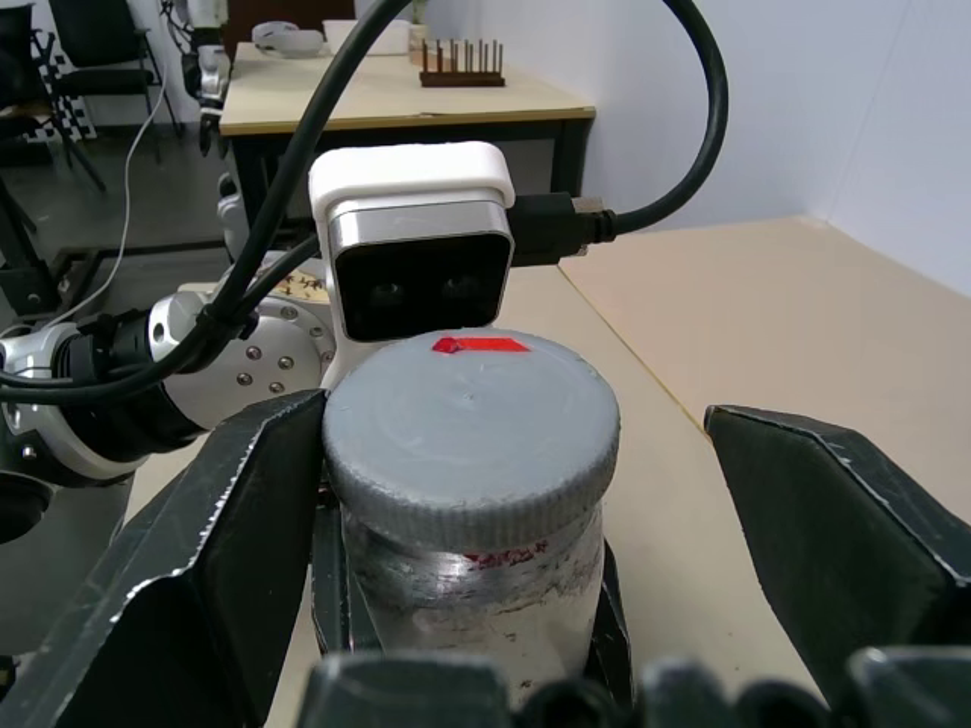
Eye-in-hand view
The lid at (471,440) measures 1.7 in across.
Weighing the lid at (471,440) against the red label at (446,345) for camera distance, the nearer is the lid.
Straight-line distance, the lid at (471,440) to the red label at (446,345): 1.1 in.
